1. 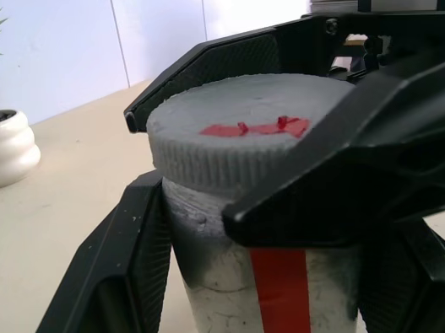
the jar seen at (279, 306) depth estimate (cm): 7
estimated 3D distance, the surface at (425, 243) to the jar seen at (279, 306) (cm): 3
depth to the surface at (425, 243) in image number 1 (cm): 6
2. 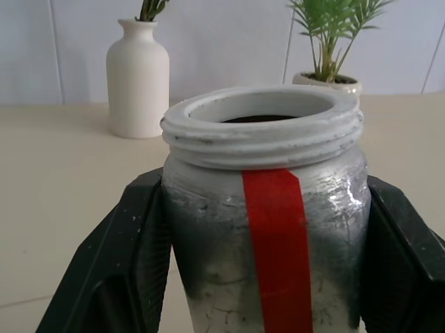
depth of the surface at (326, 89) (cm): 8
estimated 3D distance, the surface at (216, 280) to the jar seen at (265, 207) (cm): 2
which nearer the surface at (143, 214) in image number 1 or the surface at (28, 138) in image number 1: surface at (143, 214) in image number 1
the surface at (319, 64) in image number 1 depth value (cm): 11
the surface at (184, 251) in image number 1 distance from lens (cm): 8
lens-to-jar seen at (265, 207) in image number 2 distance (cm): 6
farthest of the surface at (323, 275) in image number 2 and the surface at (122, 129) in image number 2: surface at (122, 129) in image number 2
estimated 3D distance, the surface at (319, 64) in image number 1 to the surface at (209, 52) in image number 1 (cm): 4
